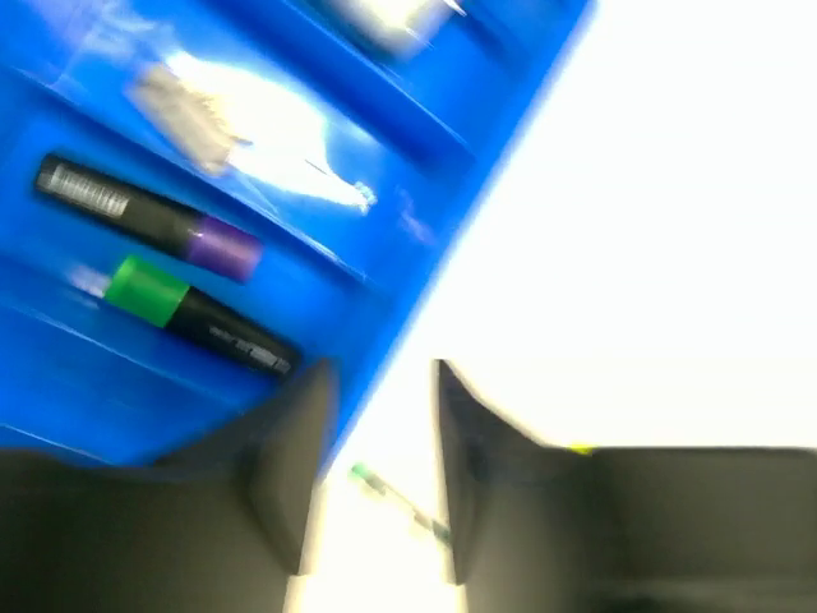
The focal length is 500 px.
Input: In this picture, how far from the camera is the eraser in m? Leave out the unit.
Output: 0.232
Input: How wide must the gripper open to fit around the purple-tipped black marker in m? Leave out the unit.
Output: 0.025
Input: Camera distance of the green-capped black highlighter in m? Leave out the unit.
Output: 0.260
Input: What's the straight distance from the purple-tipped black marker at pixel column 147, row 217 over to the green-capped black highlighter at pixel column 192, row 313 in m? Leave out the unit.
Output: 0.052
